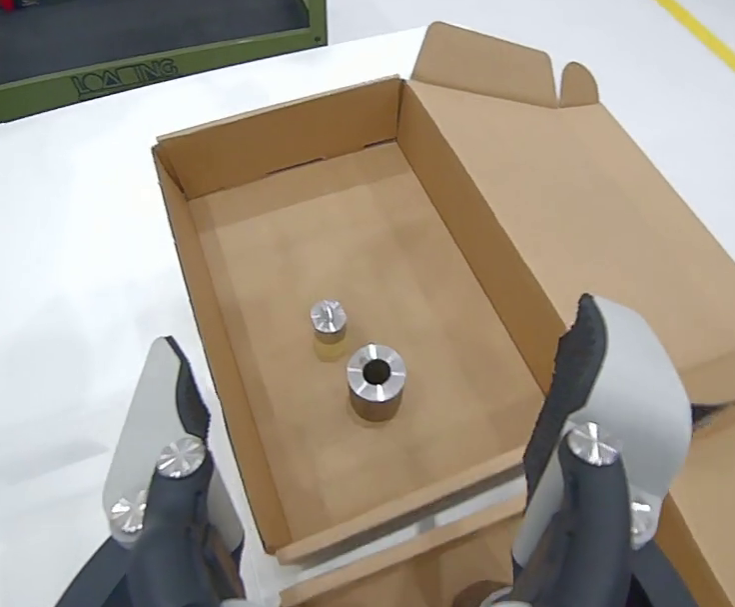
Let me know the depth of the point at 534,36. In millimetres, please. 1601
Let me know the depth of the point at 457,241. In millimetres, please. 404
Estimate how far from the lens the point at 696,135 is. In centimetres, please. 139.4
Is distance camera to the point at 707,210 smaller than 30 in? No.
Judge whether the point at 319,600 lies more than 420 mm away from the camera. No.
